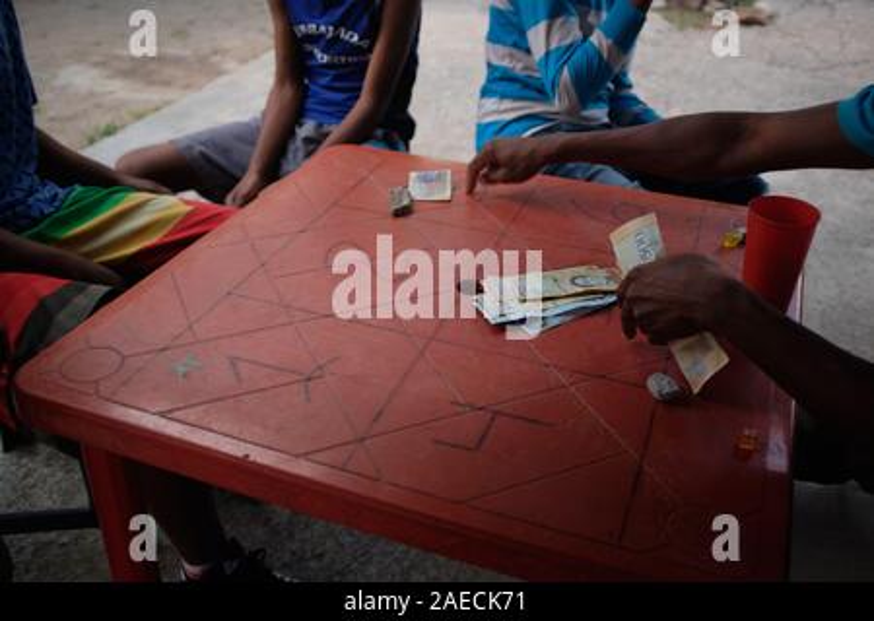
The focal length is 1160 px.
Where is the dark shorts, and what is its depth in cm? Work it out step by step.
Pixel: (239, 148)
Edges: (187, 160), (397, 134)
Apparent span = √((397 − 187)² + (160 − 134)²) = 212 px
Physical span ≈ 31.0 cm
Depth = focal length × physical span ÷ apparent span = 1160 × 31.0 ÷ 212 = 169.6 cm
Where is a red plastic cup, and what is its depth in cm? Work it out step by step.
Pixel: (777, 245)
Edges: (770, 301), (785, 196)
Apparent span = √((785 − 770)² + (301 − 196)²) = 106 px
Physical span ≈ 9.7 cm
Depth = focal length × physical span ÷ apparent span = 1160 × 9.7 ÷ 106 = 106.2 cm
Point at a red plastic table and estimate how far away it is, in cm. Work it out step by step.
Pixel: (426, 392)
Edges: (70, 334), (787, 451)
Apparent span = √((787 − 70)² + (451 − 334)²) = 726 px
Physical span ≈ 61.3 cm
Depth = focal length × physical span ÷ apparent span = 1160 × 61.3 ÷ 726 = 97.9 cm
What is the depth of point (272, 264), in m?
1.15
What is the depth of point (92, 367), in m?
1.01
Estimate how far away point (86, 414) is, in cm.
97.2
